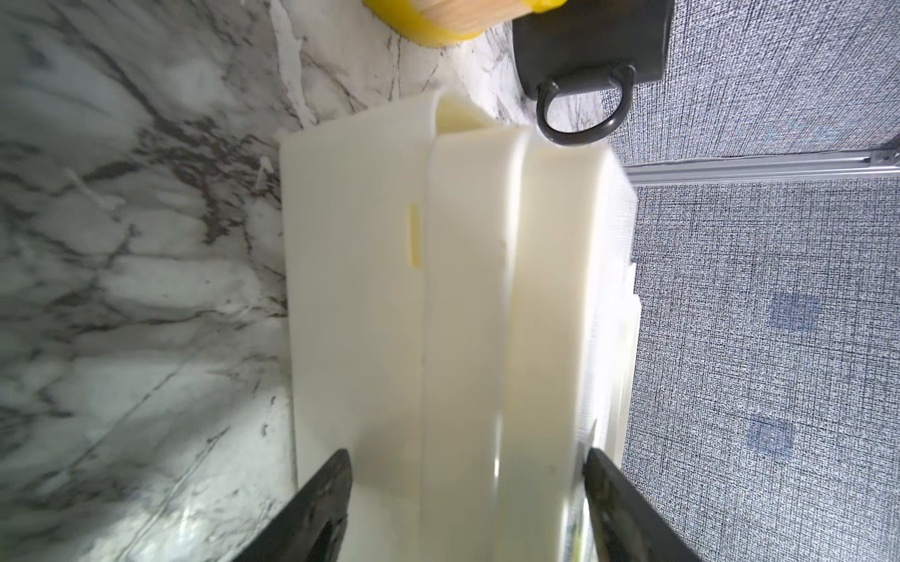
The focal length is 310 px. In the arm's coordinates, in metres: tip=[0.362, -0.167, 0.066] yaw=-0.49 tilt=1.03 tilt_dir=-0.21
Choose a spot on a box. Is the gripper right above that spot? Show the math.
Box: pixel (462, 291)
Spot straight below the gripper: (460, 464)
Offset right in the picture ≈ -0.009 m
Offset up in the picture ≈ 0.054 m
Picture right, in the arm's axes = (cos(yaw), sin(yaw)) = (cos(-0.49), sin(-0.49)) = (0.882, -0.471)
Picture up, in the arm's axes = (-sin(yaw), cos(yaw)) = (0.471, 0.882)
Move = offset right × picture right + offset up × picture up = -0.009 × (0.882, -0.471) + 0.054 × (0.471, 0.882) = (0.017, 0.052) m
New position = tip + move = (0.362, -0.167) + (0.017, 0.052) = (0.379, -0.115) m
Distance to move = √(0.017² + 0.052²) = 0.055 m
Lined up (within 0.02 m)? 0.055 ≥ 0.02, so no
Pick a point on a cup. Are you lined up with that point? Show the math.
Cup: pixel (583, 44)
Spot straight below the gripper: (460, 464)
Offset right in the picture ≈ 0.178 m
Offset up in the picture ≈ 0.171 m
Picture right, in the arm's axes = (cos(yaw), sin(yaw)) = (cos(-0.49), sin(-0.49)) = (0.882, -0.471)
Picture up, in the arm's axes = (-sin(yaw), cos(yaw)) = (0.471, 0.882)
Move = offset right × picture right + offset up × picture up = 0.178 × (0.882, -0.471) + 0.171 × (0.471, 0.882) = (0.238, 0.067) m
New position = tip + move = (0.362, -0.167) + (0.238, 0.067) = (0.600, -0.100) m
Distance to move = √(0.238² + 0.067²) = 0.247 m
Lined up (within 0.02 m)? 0.247 ≥ 0.02, so no
